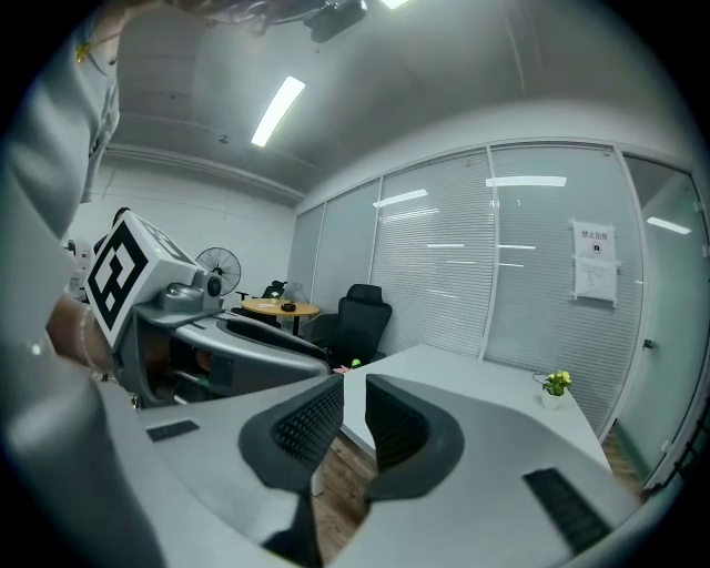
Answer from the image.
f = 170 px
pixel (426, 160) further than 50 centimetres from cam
Yes
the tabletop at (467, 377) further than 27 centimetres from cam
Yes
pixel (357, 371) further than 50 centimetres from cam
Yes
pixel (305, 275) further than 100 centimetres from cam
Yes
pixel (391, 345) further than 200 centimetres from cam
No
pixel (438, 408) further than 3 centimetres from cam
Yes
